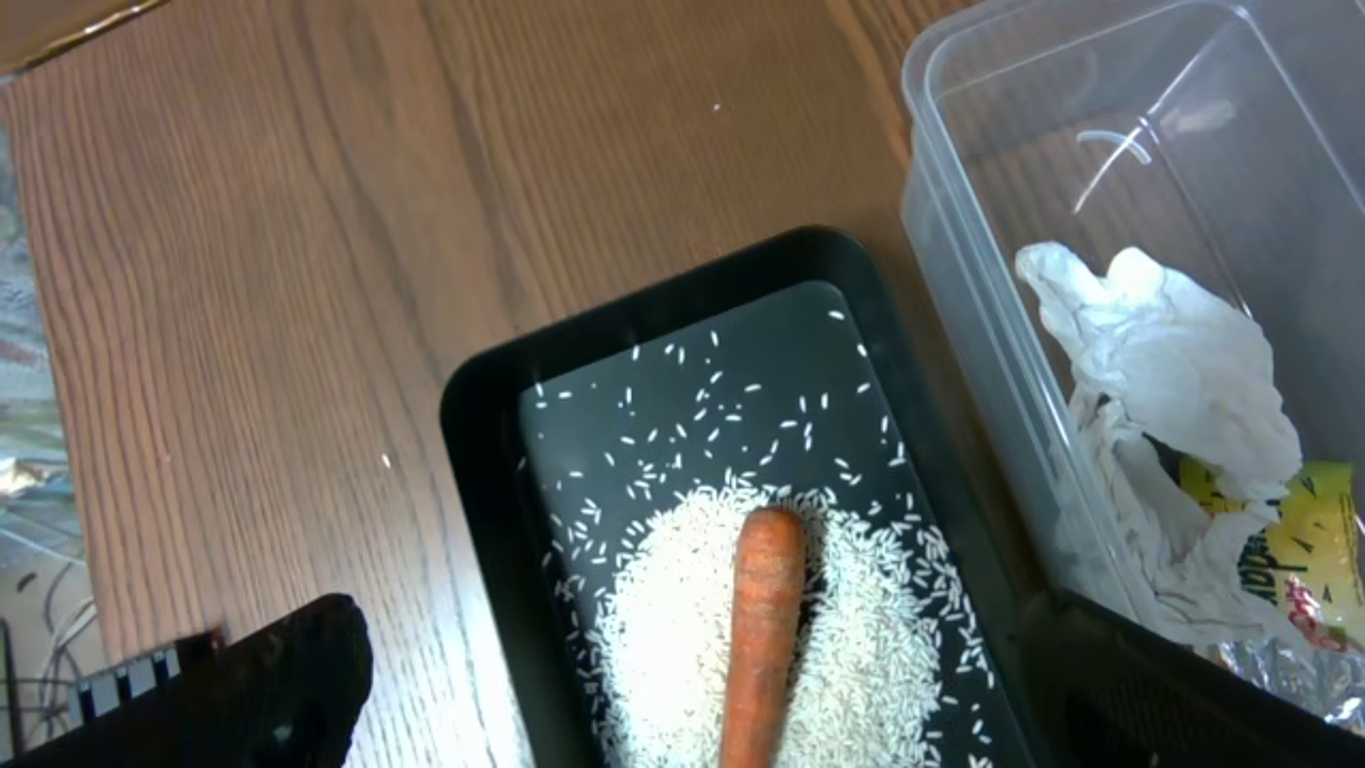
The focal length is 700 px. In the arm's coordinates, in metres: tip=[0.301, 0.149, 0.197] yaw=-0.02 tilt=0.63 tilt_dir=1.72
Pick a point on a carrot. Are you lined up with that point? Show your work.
Carrot: at (771, 557)
Going straight down, the gripper lands at: (741, 547)
Offset right in the image ~ 0.011 m
Offset up in the image ~ -0.004 m
Image right, in the arm's axes = (cos(yaw), sin(yaw)) = (cos(-0.02), sin(-0.02)) = (1.000, -0.020)
Image up, in the arm's axes = (-sin(yaw), cos(yaw)) = (0.020, 1.000)
Move = offset right * image right + offset up * image up = 0.011 * (1.000, -0.020) + (-0.004) * (0.020, 1.000) = (0.011, -0.004) m
New position = tip + move = (0.301, 0.149) + (0.011, -0.004) = (0.312, 0.145) m
Distance to move = sqrt(0.011**2 + (-0.004)**2) = 0.012 m
Lined up (within 0.02 m)? 0.012 < 0.02, so yes
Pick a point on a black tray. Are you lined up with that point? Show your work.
Black tray: at (790, 299)
Going straight down, the gripper lands at: (741, 547)
Offset right in the image ~ 0.021 m
Offset up in the image ~ 0.106 m
Image right, in the arm's axes = (cos(yaw), sin(yaw)) = (cos(-0.02), sin(-0.02)) = (1.000, -0.020)
Image up, in the arm's axes = (-sin(yaw), cos(yaw)) = (0.020, 1.000)
Move = offset right * image right + offset up * image up = 0.021 * (1.000, -0.020) + 0.106 * (0.020, 1.000) = (0.023, 0.106) m
New position = tip + move = (0.301, 0.149) + (0.023, 0.106) = (0.324, 0.255) m
Distance to move = sqrt(0.023**2 + 0.106**2) = 0.108 m
Lined up (within 0.02 m)? 0.108 >= 0.02, so no
